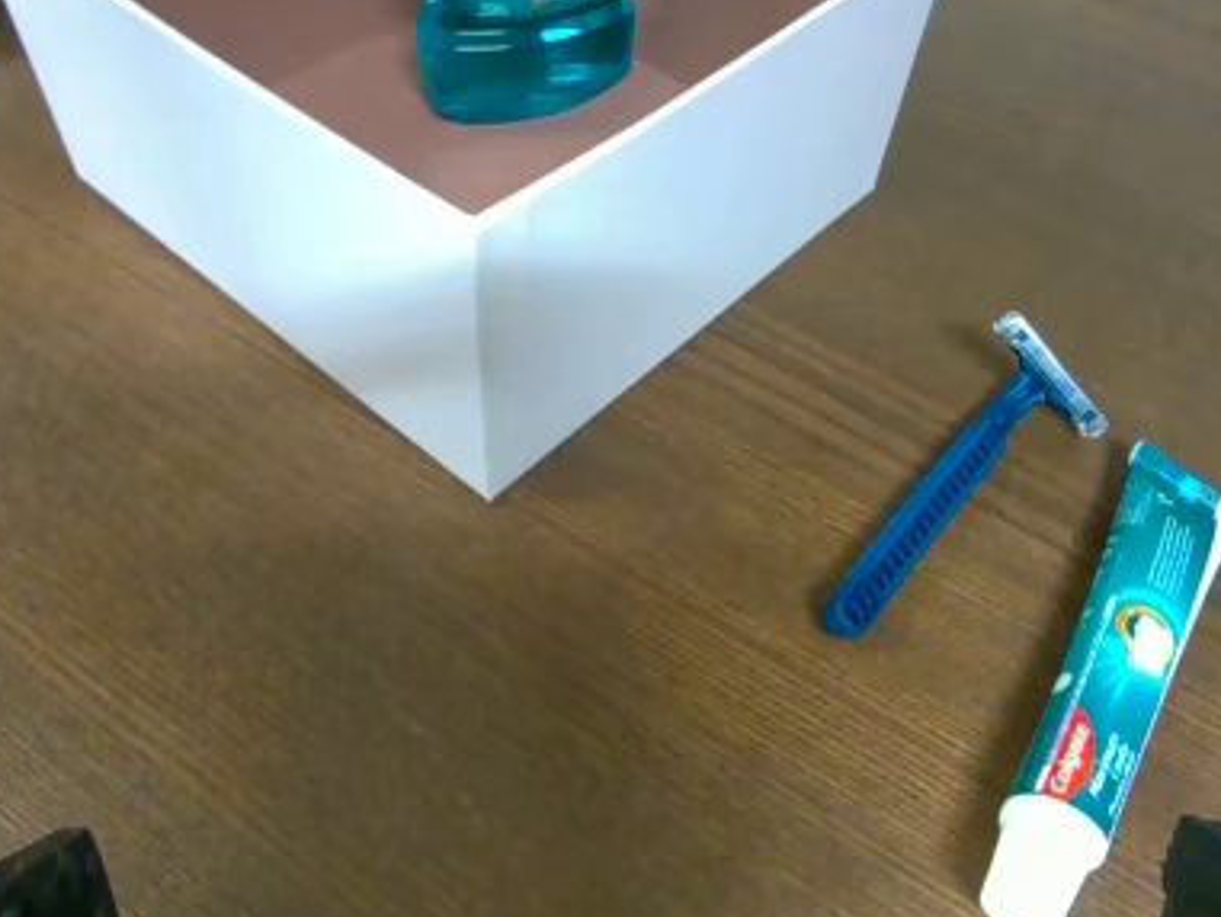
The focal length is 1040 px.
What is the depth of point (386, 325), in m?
0.25
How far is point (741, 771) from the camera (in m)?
0.24
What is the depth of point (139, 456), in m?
0.28
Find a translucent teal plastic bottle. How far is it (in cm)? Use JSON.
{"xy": [527, 33], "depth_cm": 34.9}
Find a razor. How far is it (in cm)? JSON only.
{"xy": [1046, 386], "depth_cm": 30.5}
